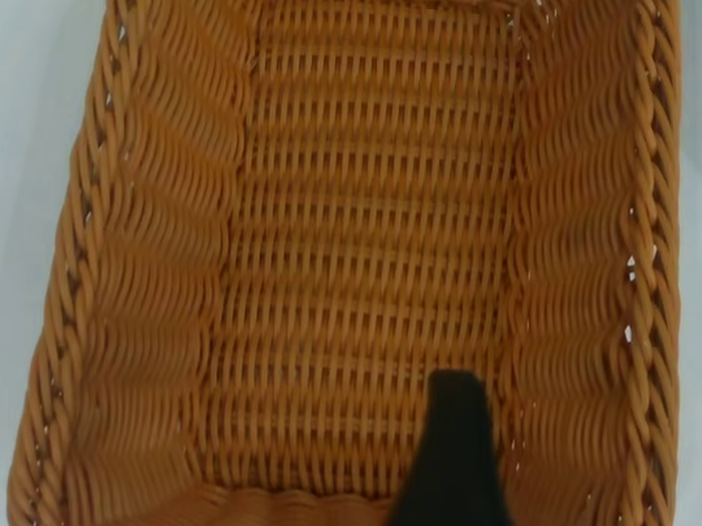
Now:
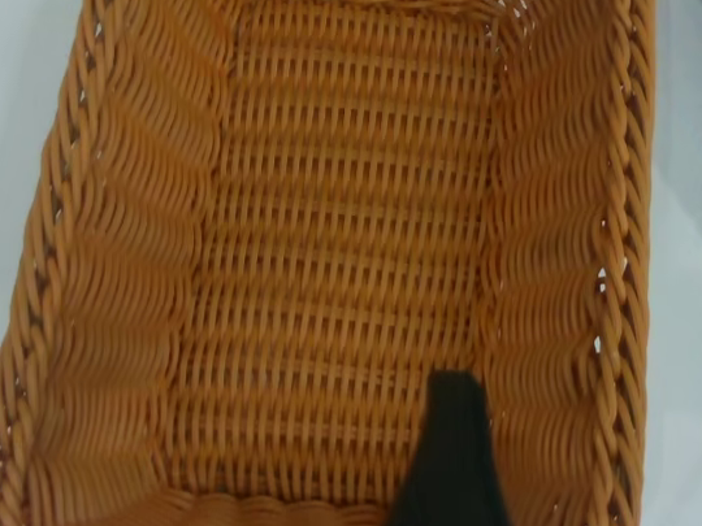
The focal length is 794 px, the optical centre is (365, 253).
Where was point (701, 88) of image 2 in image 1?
out of view
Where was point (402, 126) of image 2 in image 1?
[425, 119]
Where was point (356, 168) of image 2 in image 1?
[380, 162]
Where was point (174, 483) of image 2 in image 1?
[208, 479]
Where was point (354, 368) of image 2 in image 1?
[382, 362]
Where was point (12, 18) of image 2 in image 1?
[39, 21]
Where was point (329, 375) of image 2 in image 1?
[358, 370]
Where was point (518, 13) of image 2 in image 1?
[539, 1]
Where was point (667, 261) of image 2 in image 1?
[697, 246]
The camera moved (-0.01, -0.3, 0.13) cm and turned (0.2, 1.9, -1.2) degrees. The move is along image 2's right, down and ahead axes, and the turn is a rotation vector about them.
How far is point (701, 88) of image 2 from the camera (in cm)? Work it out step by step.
In image 1: out of view, so can't triangulate
Estimated depth ≈ 41.5 cm
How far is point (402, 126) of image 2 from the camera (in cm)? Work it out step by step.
In image 1: (425, 119)
Lens distortion: small
Corrected for the turn = (425, 119) rotated by (-0.2, -1.9, 1.2) degrees = (401, 123)
Shift in y = 123 - 126 = -3 px, too small to triangulate
Estimated depth ≈ 39.3 cm
